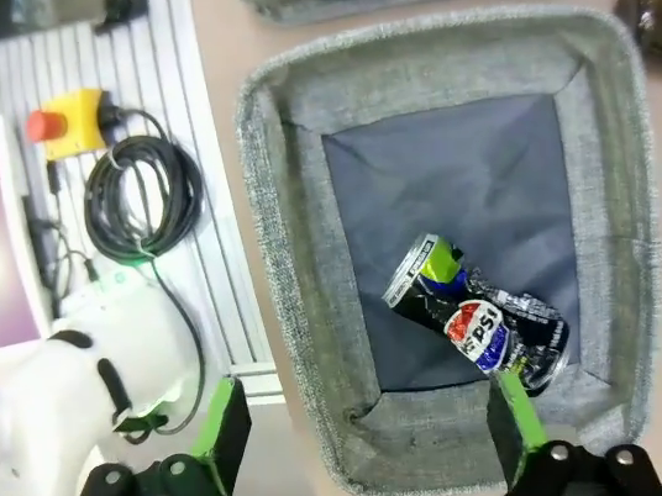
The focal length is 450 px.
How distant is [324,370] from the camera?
290mm

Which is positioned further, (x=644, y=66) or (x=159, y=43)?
(x=159, y=43)

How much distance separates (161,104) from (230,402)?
44.4 cm

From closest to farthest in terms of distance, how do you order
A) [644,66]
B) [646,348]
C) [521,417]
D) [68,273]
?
[521,417] < [646,348] < [644,66] < [68,273]

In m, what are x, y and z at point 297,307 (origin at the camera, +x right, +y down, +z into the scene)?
(-0.020, 0.035, 0.260)

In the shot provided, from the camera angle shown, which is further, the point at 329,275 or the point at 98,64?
the point at 98,64

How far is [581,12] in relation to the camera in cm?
17.7

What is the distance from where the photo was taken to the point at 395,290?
281 millimetres

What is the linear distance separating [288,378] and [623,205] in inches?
11.24

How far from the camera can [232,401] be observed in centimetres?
12.3

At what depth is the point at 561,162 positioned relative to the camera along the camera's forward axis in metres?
0.270

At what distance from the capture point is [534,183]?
27.8 centimetres

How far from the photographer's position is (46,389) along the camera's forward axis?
317mm

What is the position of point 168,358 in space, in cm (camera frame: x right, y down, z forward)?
(-18.8, 12.5, 48.2)

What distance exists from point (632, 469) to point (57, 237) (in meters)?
0.646

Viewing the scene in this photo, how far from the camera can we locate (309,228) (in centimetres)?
30.8

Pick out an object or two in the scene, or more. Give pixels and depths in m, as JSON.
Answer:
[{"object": "basket", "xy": [269, 210], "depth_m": 0.246}]

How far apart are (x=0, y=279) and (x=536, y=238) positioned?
658 mm
